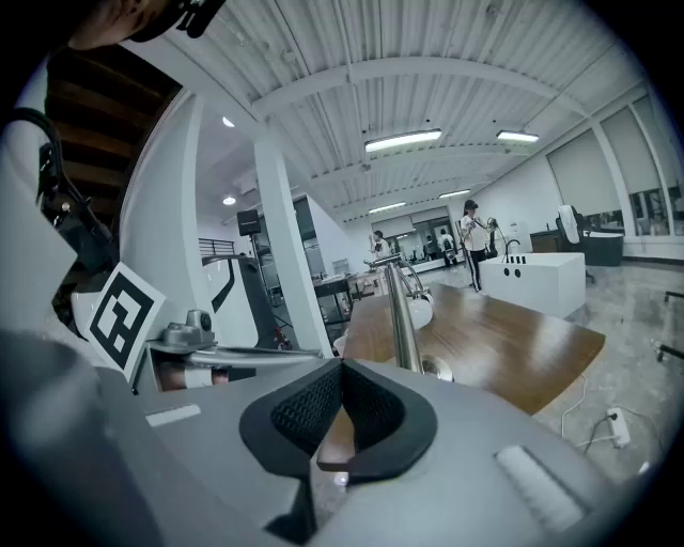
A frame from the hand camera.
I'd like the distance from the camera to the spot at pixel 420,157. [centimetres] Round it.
It's roughly 265 cm from the lens.

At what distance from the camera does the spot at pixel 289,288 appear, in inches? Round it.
Approximately 58 in.

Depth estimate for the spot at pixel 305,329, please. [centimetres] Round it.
152 cm.

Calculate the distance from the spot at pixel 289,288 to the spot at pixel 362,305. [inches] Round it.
I'd say 30 in.

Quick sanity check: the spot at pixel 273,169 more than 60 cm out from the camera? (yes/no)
yes

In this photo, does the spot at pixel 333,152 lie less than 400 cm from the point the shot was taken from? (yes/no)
yes

